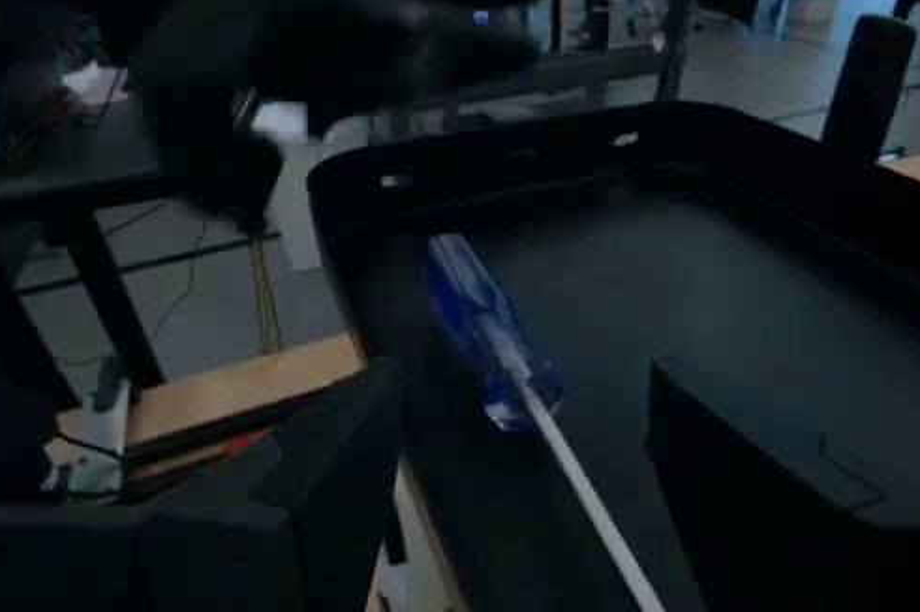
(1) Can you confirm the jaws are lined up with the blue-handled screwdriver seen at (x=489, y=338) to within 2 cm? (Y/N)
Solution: N.
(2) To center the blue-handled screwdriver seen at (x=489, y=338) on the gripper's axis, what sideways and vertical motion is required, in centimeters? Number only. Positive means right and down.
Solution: -0.2, 3.3
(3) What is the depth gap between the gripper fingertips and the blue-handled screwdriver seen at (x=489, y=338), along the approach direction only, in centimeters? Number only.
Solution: 8.2
